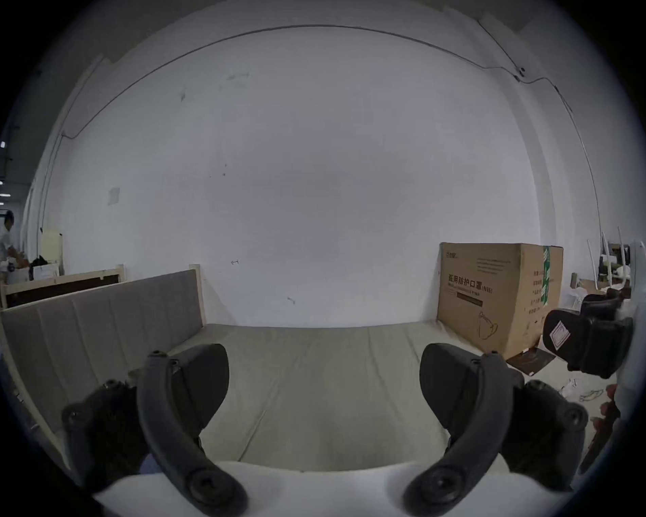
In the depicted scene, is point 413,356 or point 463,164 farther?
point 463,164

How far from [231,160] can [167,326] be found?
3.280 feet

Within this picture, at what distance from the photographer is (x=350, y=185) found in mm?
1036

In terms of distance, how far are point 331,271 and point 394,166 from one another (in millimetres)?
732

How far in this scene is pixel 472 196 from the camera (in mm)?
1048

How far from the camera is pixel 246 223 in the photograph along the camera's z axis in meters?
1.040

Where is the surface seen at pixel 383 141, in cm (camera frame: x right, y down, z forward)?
(37.2, -72.6, 101.7)

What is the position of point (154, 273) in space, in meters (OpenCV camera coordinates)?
(-1.216, 0.108, 1.042)

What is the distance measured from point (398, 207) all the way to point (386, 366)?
83.9 cm

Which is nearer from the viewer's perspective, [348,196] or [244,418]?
[244,418]

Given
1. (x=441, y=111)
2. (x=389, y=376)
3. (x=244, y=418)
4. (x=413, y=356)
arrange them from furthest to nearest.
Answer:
(x=441, y=111) → (x=413, y=356) → (x=389, y=376) → (x=244, y=418)

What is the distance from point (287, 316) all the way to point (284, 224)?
52.2 cm

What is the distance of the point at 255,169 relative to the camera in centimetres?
101.9

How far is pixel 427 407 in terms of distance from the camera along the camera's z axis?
1.311ft

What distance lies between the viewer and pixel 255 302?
1070 millimetres

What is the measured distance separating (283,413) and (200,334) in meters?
0.736

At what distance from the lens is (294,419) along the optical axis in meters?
0.403

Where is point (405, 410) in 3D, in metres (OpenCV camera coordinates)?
(0.235, 0.435, 0.408)

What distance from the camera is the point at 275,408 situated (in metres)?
0.441

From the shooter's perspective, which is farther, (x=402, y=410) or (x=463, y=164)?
(x=463, y=164)

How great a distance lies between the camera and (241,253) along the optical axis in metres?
1.051

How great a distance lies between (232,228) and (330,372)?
907 millimetres

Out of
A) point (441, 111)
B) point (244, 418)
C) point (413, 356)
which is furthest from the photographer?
point (441, 111)
